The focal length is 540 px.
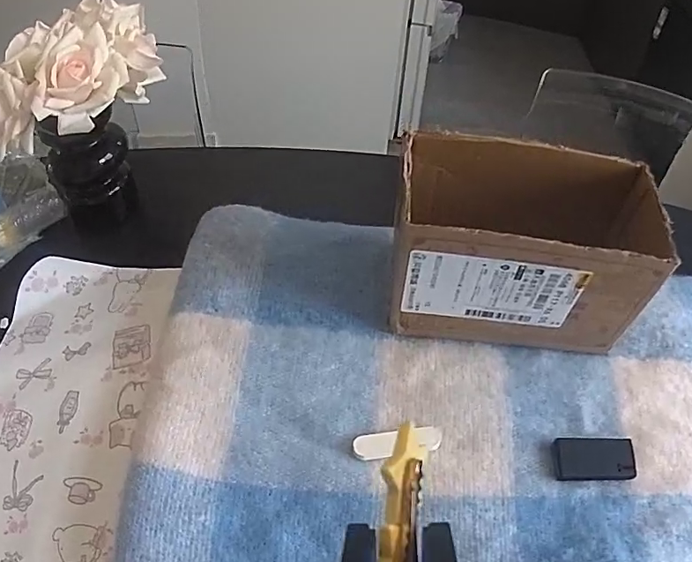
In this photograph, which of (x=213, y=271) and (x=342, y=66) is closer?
(x=213, y=271)

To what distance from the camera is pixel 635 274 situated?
32.3cm

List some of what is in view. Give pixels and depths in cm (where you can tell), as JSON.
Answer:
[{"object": "open cardboard box", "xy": [524, 292], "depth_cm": 36.1}, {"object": "yellow star-topped clip", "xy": [402, 474]}, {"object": "small black block", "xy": [595, 457], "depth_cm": 35.2}, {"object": "blue-and-white checked blanket", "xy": [252, 380], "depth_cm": 38.8}]

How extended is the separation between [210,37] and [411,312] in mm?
1424

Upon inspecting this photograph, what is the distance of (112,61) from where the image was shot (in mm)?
404

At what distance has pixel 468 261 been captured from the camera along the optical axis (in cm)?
34.4

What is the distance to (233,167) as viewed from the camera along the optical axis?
0.593 metres

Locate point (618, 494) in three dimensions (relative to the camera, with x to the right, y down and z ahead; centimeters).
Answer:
(19.9, 14.9, 33.6)

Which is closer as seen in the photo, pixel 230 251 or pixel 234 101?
pixel 230 251

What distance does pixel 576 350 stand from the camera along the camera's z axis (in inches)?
16.05

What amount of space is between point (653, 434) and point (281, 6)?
1.486m

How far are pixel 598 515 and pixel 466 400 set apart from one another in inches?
5.12

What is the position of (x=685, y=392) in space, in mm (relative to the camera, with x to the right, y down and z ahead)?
(292, 83, 395)

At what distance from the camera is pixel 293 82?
164.9 cm

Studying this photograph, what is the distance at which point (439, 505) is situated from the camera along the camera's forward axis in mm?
333

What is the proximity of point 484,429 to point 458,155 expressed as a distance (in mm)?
204

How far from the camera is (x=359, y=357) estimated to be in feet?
1.334

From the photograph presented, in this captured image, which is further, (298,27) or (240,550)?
(298,27)
